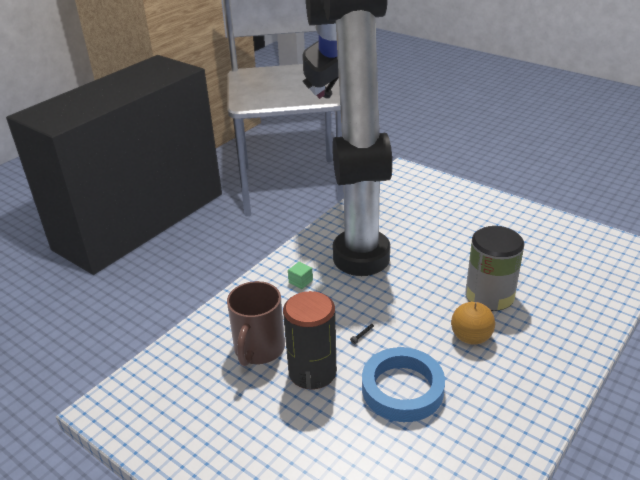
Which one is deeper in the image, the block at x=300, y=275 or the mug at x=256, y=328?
My answer is the block.
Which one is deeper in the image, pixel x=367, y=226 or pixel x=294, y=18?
My answer is pixel x=294, y=18.
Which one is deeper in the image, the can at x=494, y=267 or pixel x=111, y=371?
My answer is pixel x=111, y=371.
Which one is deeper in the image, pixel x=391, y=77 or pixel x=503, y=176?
My answer is pixel x=391, y=77.
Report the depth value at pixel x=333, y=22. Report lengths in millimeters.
Its depth is about 1033 mm.
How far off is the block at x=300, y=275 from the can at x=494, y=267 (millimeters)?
It comes to 293 mm.
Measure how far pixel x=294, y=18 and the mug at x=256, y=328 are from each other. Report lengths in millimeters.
I get 2025 mm.
